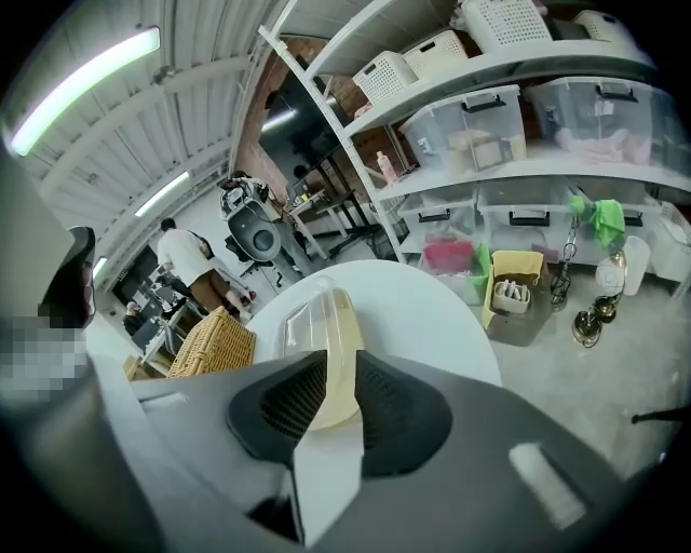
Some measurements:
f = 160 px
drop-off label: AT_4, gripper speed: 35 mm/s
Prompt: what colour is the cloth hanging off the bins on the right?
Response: it's bright green.

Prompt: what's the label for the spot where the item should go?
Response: the item should go to AT_4.

Prompt: From this vantage point, how far off is the container at [314, 317]? [cm] Roughly is fine.
Response: 22

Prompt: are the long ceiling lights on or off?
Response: switched on

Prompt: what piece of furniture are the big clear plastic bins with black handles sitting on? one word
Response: shelf

Prompt: What's the distance to point [300, 255] from the camera position? [cm] Roughly is fine.
Response: 155

Prompt: distance from camera to point [293, 269]? [cm] Roughly is fine.
Response: 162

